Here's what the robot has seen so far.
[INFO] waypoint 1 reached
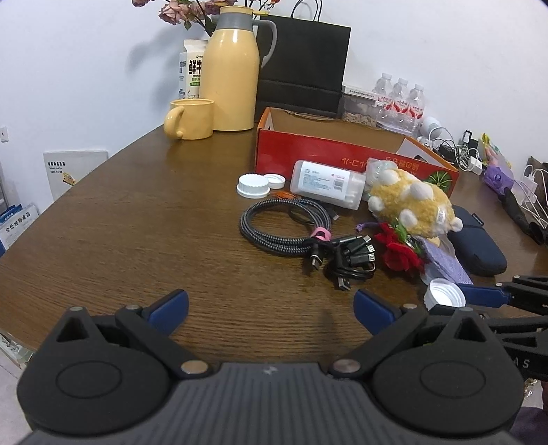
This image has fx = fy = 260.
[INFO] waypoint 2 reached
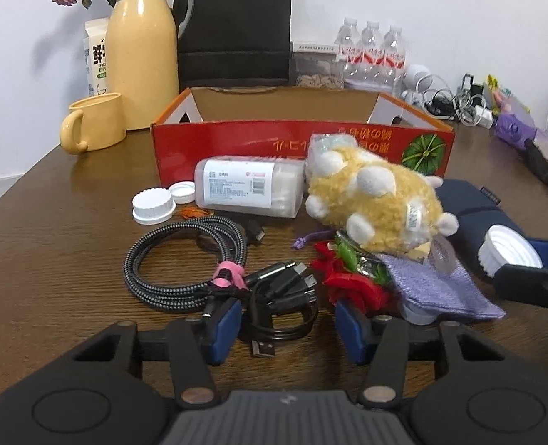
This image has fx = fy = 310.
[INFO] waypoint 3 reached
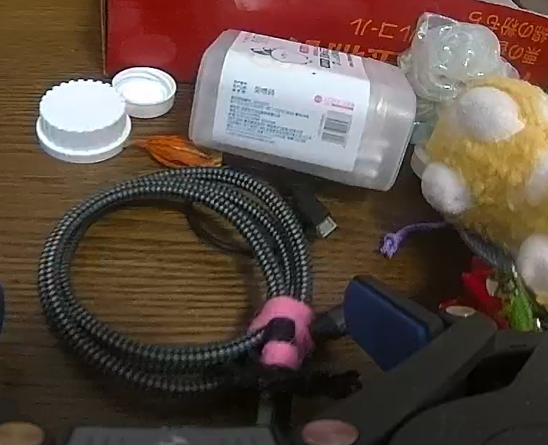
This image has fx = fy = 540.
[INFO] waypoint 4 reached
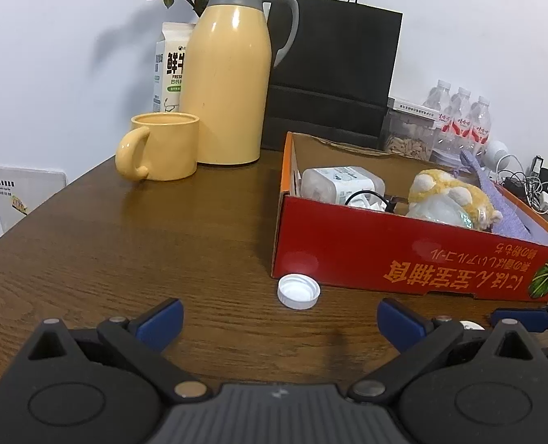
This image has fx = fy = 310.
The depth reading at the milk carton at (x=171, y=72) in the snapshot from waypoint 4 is 46.4 cm.
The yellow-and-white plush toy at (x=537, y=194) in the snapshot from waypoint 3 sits 15.8 cm from the camera.
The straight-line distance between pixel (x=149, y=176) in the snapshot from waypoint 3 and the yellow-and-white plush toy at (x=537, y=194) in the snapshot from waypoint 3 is 13.9 cm.
